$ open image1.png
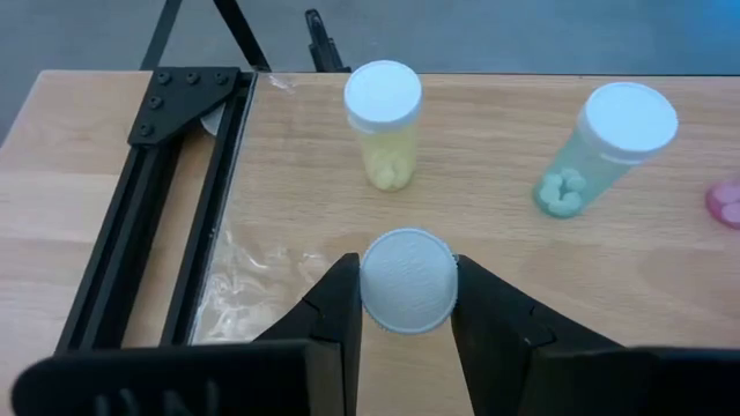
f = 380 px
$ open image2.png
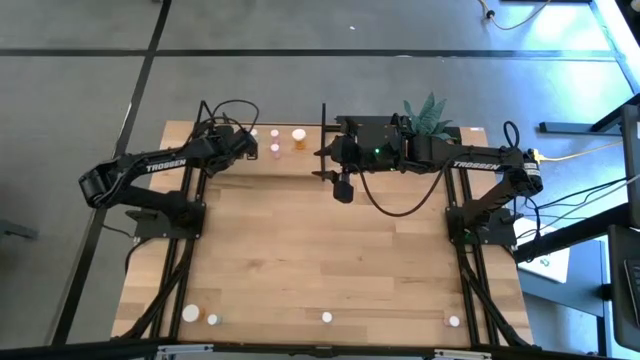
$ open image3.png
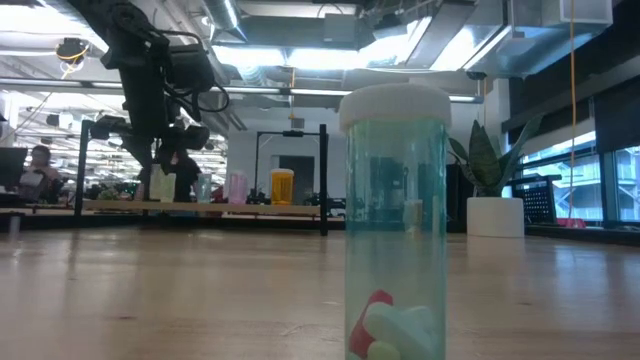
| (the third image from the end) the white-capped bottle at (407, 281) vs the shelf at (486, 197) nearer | the white-capped bottle |
